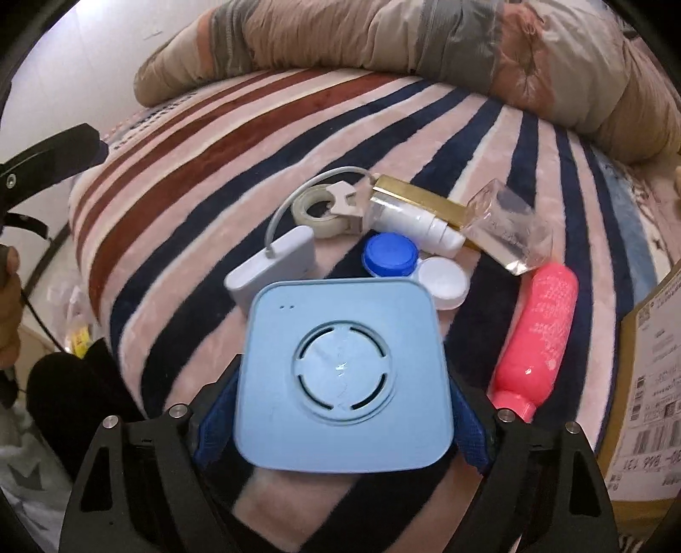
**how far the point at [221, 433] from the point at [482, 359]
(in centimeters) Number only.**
12.3

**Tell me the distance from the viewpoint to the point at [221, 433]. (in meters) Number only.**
0.075

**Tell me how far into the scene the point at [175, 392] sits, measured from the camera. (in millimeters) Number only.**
119

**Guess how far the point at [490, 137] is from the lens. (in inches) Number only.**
9.6

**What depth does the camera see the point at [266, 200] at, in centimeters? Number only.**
19.0

